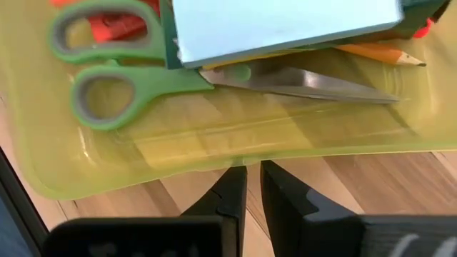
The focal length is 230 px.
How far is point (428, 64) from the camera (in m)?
0.118
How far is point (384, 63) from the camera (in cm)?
12.1
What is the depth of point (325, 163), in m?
0.128
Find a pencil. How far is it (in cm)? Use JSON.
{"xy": [378, 53], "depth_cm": 11.5}
